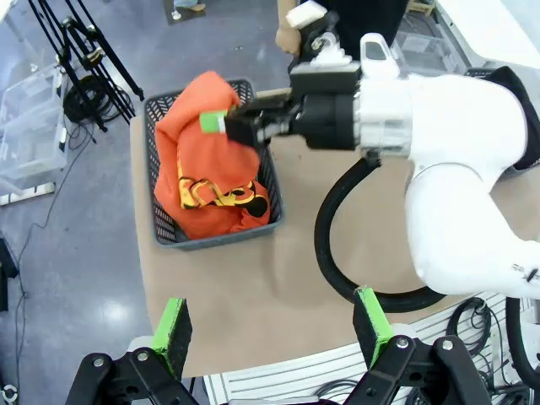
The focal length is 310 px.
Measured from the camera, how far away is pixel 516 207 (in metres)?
0.658

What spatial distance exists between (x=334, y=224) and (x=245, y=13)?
198.3 centimetres

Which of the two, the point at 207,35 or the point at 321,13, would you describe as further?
the point at 207,35

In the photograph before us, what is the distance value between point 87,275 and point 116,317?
0.908ft

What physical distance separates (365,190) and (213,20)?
191.0cm

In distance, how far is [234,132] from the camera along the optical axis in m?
0.317

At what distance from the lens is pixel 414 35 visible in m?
1.797

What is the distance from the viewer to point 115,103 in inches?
50.38

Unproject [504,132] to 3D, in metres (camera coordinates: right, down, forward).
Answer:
(0.214, -0.064, 0.212)

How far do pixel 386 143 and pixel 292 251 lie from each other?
0.380 metres

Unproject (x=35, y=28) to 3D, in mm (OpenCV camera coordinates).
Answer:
(-2185, -1631, 1873)

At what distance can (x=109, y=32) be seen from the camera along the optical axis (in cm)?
187.0

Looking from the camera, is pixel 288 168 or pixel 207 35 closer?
pixel 288 168

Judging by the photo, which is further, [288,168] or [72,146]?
[72,146]

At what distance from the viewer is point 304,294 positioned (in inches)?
22.92

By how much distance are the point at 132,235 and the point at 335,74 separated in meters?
1.454

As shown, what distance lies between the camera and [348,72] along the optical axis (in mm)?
253

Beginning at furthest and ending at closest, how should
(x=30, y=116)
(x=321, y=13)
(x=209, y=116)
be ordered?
(x=30, y=116), (x=209, y=116), (x=321, y=13)

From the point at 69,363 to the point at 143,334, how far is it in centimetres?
52.2

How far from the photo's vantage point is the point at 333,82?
260 mm

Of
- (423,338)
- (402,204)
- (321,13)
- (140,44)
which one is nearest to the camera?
(321,13)

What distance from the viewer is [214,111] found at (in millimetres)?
352

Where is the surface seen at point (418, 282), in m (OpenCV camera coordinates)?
(0.328, 0.174, 0.597)
